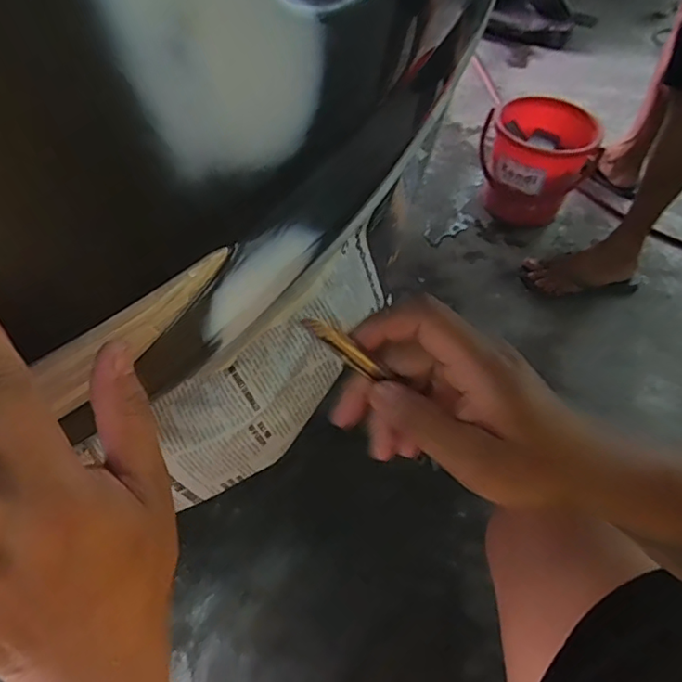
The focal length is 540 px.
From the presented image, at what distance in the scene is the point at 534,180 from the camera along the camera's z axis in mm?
1283

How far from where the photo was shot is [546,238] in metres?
1.377

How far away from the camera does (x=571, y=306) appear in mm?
1189

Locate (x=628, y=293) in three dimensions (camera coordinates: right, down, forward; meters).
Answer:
(0.655, -0.107, 1.241)

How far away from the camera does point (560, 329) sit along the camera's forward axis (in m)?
1.153

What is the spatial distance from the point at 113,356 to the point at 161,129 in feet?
0.304

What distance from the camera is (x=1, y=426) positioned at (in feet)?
0.592

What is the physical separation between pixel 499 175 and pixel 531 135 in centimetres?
19.1

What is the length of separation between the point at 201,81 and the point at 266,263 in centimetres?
12.2

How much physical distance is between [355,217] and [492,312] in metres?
0.833

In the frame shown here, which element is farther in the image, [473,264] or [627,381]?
[473,264]

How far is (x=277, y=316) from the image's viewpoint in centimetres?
37.7

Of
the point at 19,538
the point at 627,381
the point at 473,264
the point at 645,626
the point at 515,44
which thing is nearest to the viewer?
the point at 19,538

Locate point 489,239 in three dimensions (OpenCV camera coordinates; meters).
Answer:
(0.367, -0.248, 1.354)

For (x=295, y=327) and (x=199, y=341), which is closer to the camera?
(x=199, y=341)

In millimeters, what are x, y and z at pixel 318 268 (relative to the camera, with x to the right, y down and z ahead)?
(-15, -50, 381)

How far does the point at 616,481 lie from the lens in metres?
0.303

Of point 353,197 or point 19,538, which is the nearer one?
point 19,538

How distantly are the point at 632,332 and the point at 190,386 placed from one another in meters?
1.057

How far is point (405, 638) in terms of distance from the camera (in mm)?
794

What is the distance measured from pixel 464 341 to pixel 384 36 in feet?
1.133

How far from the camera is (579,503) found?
31.3cm

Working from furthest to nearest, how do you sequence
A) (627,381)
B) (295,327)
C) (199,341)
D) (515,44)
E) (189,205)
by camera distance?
1. (515,44)
2. (627,381)
3. (295,327)
4. (199,341)
5. (189,205)
